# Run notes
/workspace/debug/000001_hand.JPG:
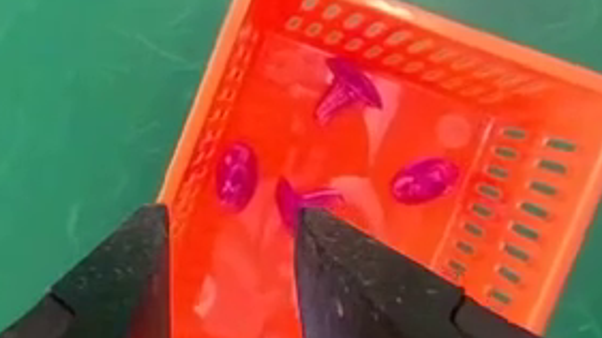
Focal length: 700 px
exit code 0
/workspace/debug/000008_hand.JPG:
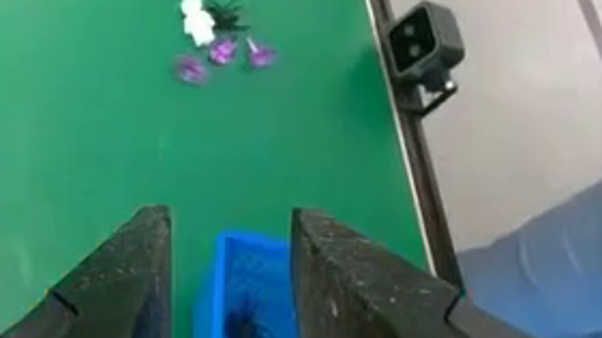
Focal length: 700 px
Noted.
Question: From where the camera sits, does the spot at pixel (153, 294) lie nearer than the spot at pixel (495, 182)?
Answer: yes

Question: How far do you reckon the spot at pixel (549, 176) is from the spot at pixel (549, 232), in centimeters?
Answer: 108.2 centimetres

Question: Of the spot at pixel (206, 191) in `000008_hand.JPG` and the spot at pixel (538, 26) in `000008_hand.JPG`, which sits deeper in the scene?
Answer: the spot at pixel (538, 26) in `000008_hand.JPG`

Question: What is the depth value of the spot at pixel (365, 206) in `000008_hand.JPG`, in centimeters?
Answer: 47.2 centimetres

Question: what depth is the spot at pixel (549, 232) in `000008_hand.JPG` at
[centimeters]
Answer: 97.0 centimetres

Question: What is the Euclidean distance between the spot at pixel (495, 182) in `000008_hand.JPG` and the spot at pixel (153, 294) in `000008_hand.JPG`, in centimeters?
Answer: 186.0 centimetres

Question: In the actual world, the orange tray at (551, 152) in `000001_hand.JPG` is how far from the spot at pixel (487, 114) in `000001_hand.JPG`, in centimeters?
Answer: 3.4 centimetres

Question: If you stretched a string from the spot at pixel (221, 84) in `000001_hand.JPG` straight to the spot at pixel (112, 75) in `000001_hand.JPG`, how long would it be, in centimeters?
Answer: 6.2 centimetres

